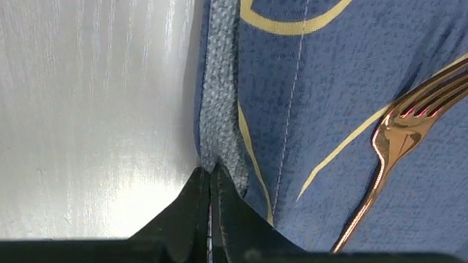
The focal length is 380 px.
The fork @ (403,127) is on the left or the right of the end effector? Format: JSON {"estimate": "right"}
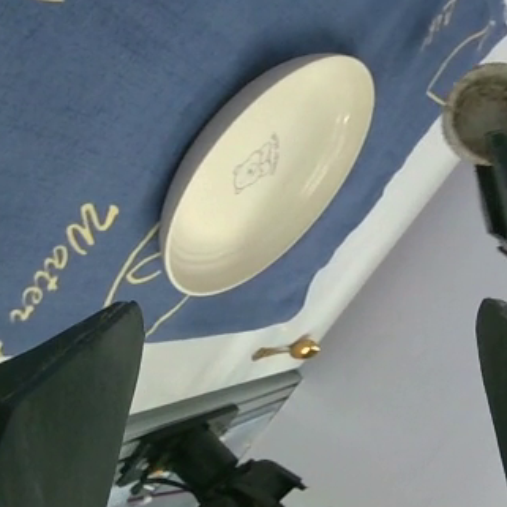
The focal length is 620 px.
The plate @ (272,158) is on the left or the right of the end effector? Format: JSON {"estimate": "left"}
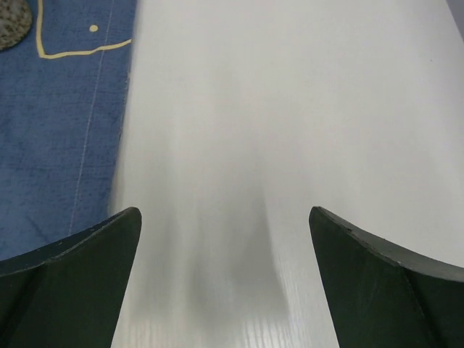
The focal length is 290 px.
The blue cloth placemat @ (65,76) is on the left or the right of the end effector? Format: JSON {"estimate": "left"}
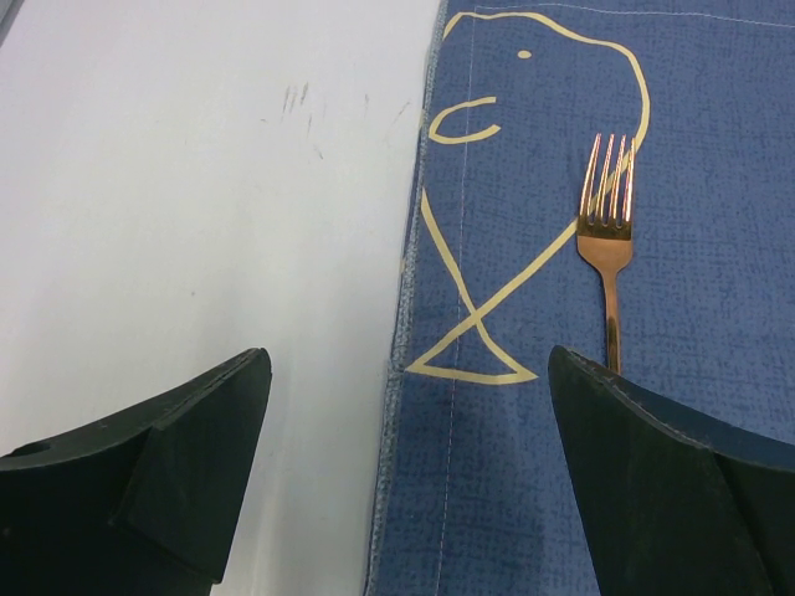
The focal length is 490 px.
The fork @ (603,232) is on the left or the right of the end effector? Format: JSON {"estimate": "right"}
